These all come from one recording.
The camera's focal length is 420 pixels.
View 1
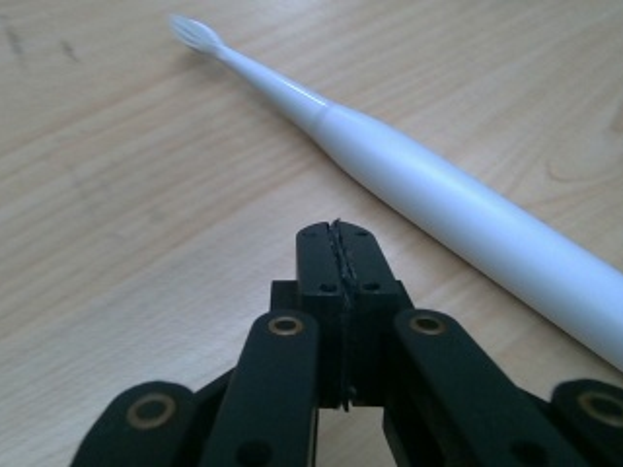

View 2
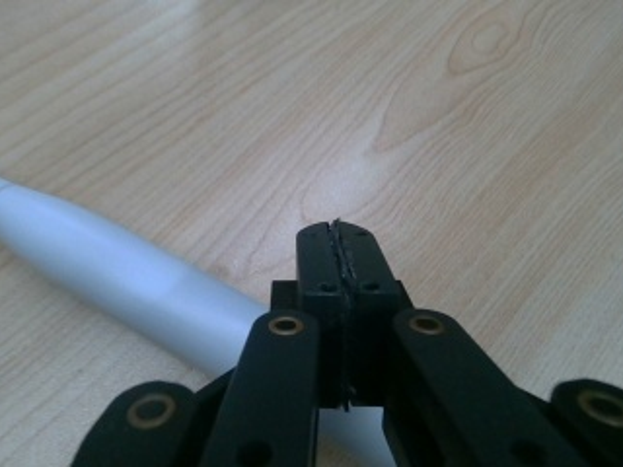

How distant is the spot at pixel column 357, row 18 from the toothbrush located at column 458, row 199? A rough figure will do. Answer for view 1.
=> 0.12 m.
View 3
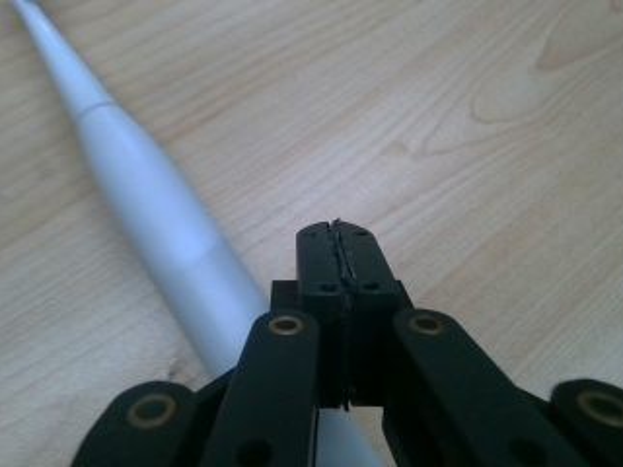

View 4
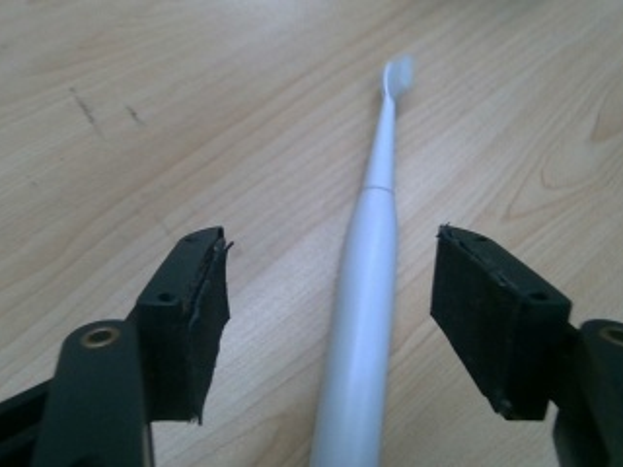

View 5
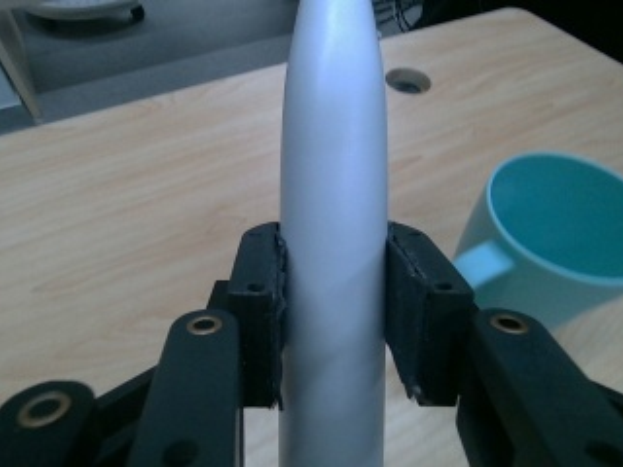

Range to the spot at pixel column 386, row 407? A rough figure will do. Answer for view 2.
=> 0.08 m.
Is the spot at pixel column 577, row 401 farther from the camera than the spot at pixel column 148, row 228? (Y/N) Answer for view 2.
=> N.
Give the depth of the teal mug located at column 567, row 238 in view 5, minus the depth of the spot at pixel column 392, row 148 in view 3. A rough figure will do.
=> 0.11 m.
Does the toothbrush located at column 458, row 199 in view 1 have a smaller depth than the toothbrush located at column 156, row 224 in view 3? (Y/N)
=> N.
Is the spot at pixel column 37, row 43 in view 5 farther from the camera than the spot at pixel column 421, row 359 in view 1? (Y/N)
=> Y.
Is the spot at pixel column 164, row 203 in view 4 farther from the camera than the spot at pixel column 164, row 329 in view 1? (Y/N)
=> Y.
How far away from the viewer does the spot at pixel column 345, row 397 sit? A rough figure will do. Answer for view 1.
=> 0.08 m.
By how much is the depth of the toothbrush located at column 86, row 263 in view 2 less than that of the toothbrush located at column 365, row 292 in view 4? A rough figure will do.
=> 0.06 m.
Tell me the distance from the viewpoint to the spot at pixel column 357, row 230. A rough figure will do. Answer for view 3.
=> 0.10 m.
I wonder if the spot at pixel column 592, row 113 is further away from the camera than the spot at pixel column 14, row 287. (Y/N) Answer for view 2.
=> Y.
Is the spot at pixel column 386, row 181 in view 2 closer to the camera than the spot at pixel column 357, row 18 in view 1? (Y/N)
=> Y.
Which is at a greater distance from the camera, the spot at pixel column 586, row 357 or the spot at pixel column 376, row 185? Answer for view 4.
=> The spot at pixel column 376, row 185.
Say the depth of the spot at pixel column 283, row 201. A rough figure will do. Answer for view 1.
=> 0.16 m.
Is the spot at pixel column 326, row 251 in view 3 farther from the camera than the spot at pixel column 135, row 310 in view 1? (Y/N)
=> N.
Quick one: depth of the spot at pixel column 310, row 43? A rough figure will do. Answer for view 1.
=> 0.20 m.
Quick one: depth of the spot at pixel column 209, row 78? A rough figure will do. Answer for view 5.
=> 1.39 m.
